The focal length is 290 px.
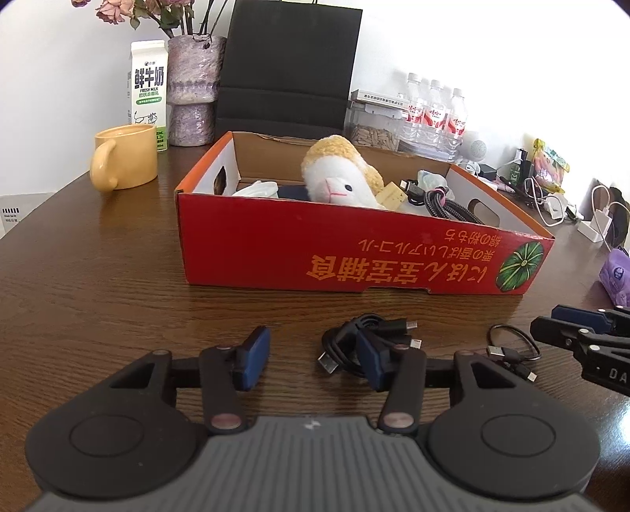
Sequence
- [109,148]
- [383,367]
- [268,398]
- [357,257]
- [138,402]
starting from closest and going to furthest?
1. [138,402]
2. [383,367]
3. [268,398]
4. [357,257]
5. [109,148]

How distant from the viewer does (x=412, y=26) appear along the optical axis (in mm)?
502

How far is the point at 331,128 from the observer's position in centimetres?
54.1

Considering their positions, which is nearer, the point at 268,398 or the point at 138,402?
the point at 138,402

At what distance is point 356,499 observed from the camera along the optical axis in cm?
3.7

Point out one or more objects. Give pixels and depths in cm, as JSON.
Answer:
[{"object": "table", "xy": [118, 299], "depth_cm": 17.7}]

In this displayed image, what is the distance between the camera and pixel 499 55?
20.66 inches

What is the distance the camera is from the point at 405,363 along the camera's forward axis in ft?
0.290

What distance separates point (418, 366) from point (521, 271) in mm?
221

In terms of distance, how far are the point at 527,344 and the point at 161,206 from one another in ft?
1.293

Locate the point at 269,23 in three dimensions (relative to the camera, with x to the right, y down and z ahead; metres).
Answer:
(-0.082, -0.457, 0.421)

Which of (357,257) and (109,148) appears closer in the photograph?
(357,257)

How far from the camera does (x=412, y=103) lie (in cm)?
58.9

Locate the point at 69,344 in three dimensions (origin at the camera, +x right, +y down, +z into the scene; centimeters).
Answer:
(-15.6, 5.3, 13.5)

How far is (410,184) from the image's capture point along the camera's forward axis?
0.903ft

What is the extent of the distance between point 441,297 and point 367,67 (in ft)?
1.926

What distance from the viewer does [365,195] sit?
228 millimetres

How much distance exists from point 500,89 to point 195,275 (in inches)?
33.93
